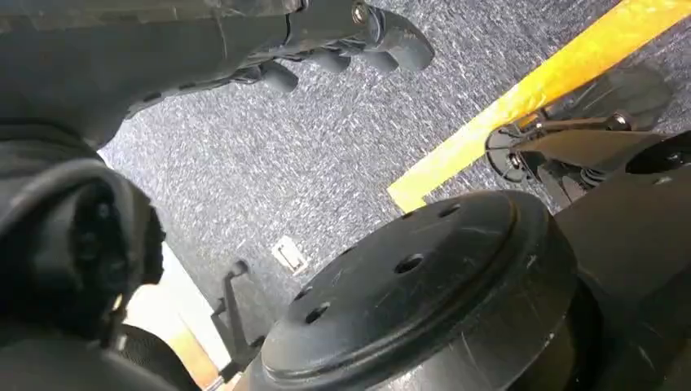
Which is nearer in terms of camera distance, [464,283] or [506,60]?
[464,283]

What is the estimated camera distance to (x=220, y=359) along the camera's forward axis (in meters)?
0.755

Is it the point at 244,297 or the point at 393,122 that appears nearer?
the point at 393,122

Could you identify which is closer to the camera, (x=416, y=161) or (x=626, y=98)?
(x=626, y=98)

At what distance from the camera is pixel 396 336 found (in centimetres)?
7.0

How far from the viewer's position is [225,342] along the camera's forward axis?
73.7 cm

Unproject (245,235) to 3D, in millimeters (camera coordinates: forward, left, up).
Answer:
(674, 205, -73)

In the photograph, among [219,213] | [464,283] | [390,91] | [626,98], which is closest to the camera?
[464,283]

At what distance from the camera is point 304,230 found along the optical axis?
2.035 ft

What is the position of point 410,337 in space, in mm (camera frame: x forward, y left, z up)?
(69, -12, -28)

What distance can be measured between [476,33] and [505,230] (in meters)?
0.416

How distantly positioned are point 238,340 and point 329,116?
1.630ft

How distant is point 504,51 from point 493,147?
11.3cm

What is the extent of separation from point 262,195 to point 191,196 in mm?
178

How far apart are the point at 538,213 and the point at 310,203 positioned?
0.525 metres

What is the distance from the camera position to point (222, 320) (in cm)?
75.2

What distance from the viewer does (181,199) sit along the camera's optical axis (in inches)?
28.30

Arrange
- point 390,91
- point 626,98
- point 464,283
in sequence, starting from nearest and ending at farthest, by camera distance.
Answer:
1. point 464,283
2. point 626,98
3. point 390,91

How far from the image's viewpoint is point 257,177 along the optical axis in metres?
0.626

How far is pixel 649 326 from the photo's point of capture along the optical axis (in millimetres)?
78

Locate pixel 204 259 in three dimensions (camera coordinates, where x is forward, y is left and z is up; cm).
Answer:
(73.8, 31.1, -13.3)

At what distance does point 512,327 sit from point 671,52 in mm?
417

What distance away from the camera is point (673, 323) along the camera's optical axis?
0.077 m
